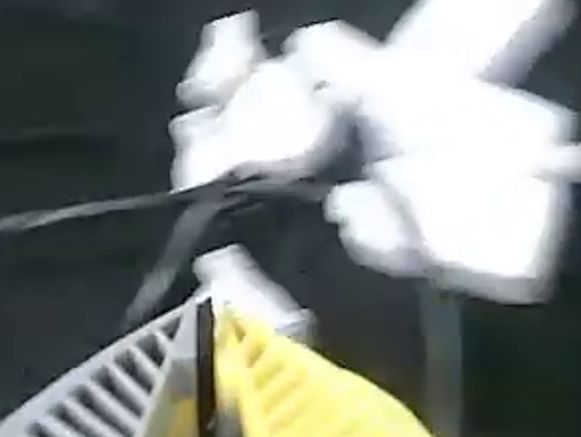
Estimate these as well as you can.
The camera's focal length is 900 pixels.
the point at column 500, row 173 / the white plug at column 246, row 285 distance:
7.5 centimeters
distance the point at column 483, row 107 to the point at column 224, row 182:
8.1 centimeters
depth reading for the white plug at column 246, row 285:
24.8 centimeters
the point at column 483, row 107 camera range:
24.4 centimeters
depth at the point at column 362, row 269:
25.8 centimeters
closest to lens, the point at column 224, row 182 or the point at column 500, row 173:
the point at column 500, row 173
